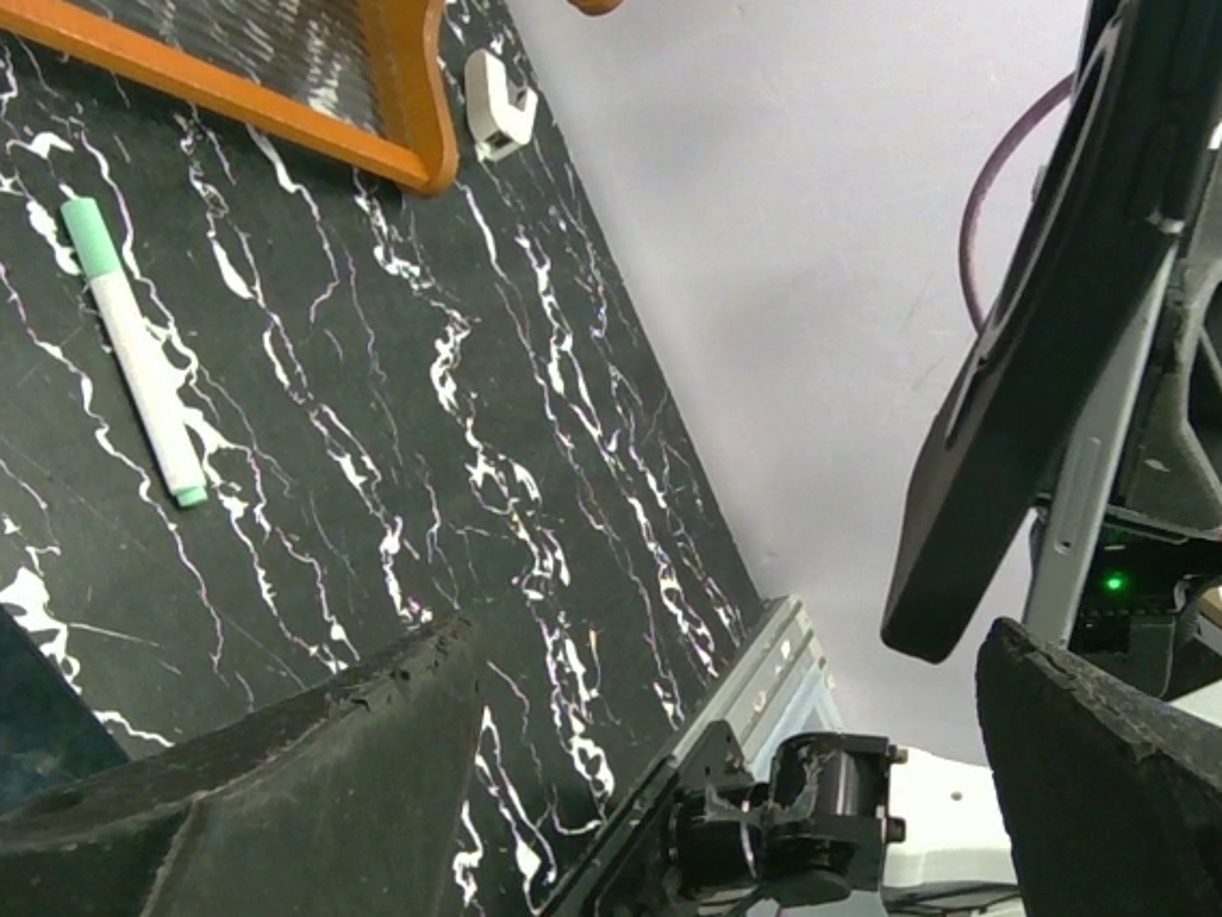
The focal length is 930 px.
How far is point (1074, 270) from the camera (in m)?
0.120
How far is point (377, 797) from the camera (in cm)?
10.5
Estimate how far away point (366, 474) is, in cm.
44.8
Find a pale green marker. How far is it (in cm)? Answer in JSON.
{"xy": [147, 371], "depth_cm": 35.6}
